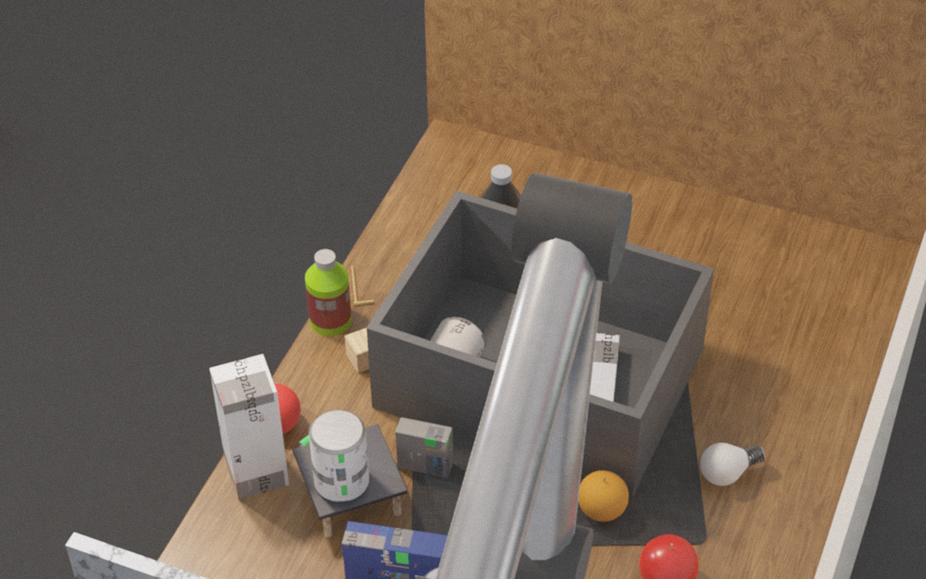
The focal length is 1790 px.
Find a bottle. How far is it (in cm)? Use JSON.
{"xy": [328, 295], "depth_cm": 261.3}
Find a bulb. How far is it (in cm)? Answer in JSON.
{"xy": [728, 462], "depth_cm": 243.8}
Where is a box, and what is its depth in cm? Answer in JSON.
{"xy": [249, 425], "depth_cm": 236.8}
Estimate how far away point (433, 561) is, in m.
2.294
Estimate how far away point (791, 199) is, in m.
2.833
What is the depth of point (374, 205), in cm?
380.9
